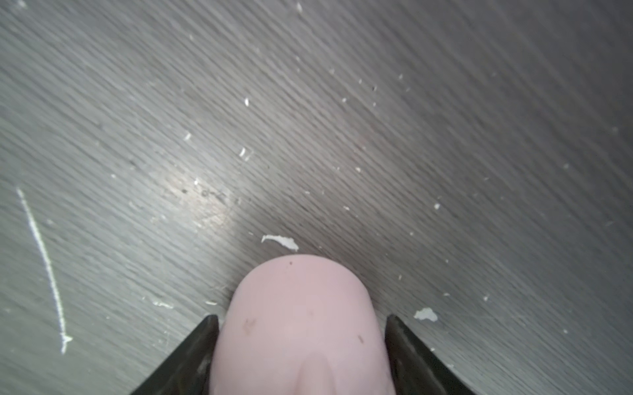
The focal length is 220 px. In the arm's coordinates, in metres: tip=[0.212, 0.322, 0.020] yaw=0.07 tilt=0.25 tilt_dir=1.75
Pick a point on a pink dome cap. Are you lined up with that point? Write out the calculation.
Pink dome cap: at (302, 287)
Going straight down, the gripper lands at: (306, 312)
Offset right in the picture: about -0.001 m
Offset up in the picture: about 0.024 m
Picture right, in the arm's axes = (cos(yaw), sin(yaw)) = (cos(0.07), sin(0.07)) = (0.998, 0.070)
Picture up, in the arm's axes = (-sin(yaw), cos(yaw)) = (-0.070, 0.998)
Move = offset right * picture right + offset up * picture up = -0.001 * (0.998, 0.070) + 0.024 * (-0.070, 0.998) = (-0.003, 0.024) m
New position = tip + move = (0.212, 0.322) + (-0.003, 0.024) = (0.209, 0.346) m
Length of the move = sqrt((-0.003)^2 + 0.024^2) = 0.024 m
Lined up (within 0.02 m)? 0.024 >= 0.02, so no
